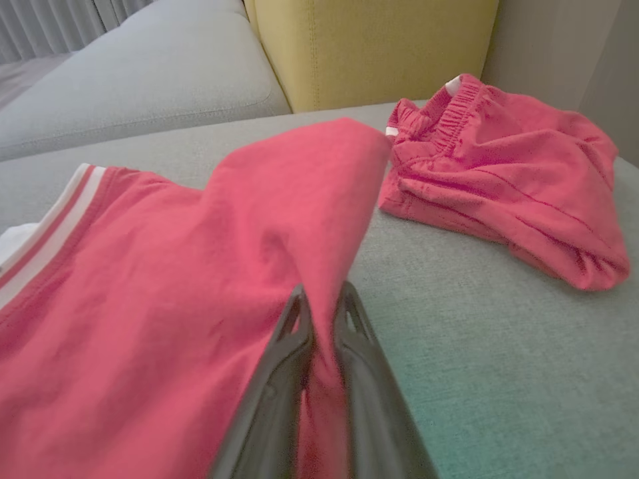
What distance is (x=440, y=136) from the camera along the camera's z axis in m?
0.241

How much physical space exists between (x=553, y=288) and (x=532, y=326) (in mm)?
32

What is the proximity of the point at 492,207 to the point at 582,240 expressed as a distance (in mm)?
49

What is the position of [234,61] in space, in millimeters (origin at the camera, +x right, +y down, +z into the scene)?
(-177, -369, 709)

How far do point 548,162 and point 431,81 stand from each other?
39.6 centimetres

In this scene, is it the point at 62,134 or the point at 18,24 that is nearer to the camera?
the point at 62,134

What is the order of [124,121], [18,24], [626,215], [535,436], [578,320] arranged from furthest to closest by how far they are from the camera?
1. [18,24]
2. [124,121]
3. [626,215]
4. [578,320]
5. [535,436]

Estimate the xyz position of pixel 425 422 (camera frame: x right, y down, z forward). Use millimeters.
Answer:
(46, 79, 134)

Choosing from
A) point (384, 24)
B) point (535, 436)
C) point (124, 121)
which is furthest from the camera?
point (124, 121)

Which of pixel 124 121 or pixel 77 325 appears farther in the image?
pixel 124 121

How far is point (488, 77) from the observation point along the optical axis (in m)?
0.558

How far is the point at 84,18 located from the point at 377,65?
142.74 inches

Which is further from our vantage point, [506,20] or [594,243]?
[506,20]

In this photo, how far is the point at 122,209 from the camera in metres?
0.184

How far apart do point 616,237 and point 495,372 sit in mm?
107

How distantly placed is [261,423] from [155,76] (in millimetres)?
731

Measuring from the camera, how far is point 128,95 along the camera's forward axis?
0.572m

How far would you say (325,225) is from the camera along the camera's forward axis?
9.9cm

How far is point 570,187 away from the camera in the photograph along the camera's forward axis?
0.609 feet

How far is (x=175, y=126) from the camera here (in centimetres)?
55.6

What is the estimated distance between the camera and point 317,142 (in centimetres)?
12.5

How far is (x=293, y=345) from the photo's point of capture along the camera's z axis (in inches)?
3.00

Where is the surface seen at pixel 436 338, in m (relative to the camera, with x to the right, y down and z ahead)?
(0.059, 0.050, 0.161)
